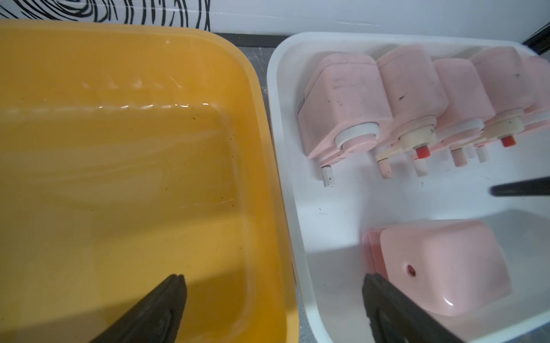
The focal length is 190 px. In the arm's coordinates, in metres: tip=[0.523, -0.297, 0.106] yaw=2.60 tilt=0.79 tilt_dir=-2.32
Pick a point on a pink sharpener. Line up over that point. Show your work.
Pink sharpener: pixel (440, 259)
Going straight down, the gripper lands at: (255, 262)
Offset right in the image ≈ 0.117 m
Offset up in the image ≈ 0.006 m
Image right, in the arm's axes = (cos(yaw), sin(yaw)) = (cos(2.60), sin(2.60)) = (-0.857, 0.516)
Image up, in the arm's axes = (-sin(yaw), cos(yaw)) = (-0.516, -0.857)
Move = offset right × image right + offset up × image up = 0.117 × (-0.857, 0.516) + 0.006 × (-0.516, -0.857) = (-0.103, 0.055) m
New position = tip + move = (0.523, -0.297) + (-0.103, 0.055) = (0.420, -0.242) m
Length of the move = √((-0.103)² + 0.055²) = 0.117 m
Lined up before the move (within 0.02 m)? 0.117 ≥ 0.02, so no
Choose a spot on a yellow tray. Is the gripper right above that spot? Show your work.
Yellow tray: pixel (140, 189)
Going straight down, the gripper lands at: (255, 262)
Offset right in the image ≈ -0.106 m
Offset up in the image ≈ 0.059 m
Image right, in the arm's axes = (cos(yaw), sin(yaw)) = (cos(2.60), sin(2.60)) = (-0.857, 0.516)
Image up, in the arm's axes = (-sin(yaw), cos(yaw)) = (-0.516, -0.857)
Move = offset right × image right + offset up × image up = -0.106 × (-0.857, 0.516) + 0.059 × (-0.516, -0.857) = (0.060, -0.105) m
New position = tip + move = (0.523, -0.297) + (0.060, -0.105) = (0.583, -0.402) m
Length of the move = √(0.060² + (-0.105)²) = 0.121 m
Lined up (within 0.02 m)? 0.121 ≥ 0.02, so no
